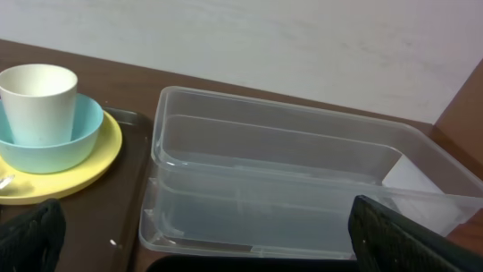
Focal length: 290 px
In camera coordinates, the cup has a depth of 31.5 cm.
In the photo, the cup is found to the left of the gripper.
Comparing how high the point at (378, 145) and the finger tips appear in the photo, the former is higher.
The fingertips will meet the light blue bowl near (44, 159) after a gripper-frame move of 15.9 cm left, 8.9 cm down and 17.4 cm forward.
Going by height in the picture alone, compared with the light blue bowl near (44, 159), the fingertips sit lower.
